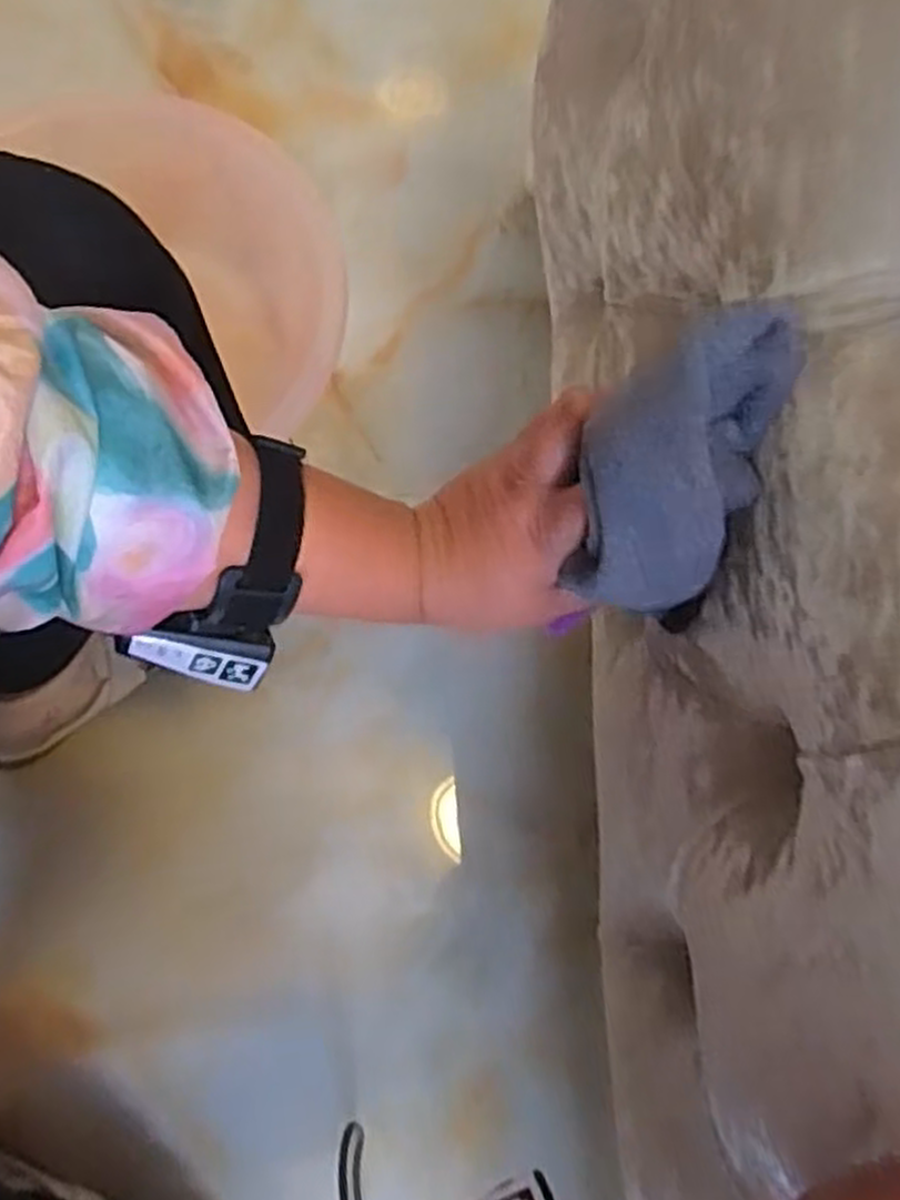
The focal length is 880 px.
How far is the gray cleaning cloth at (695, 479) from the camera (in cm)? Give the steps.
Edges: (734, 304), (632, 613)
True size ≈ 11.7 cm
Apparent size = √((734 - 632)² + (613 - 304)²) = 325 px
Depth = focal length × true size / apparent size = 880 × 11.7 / 325 = 31.7 cm
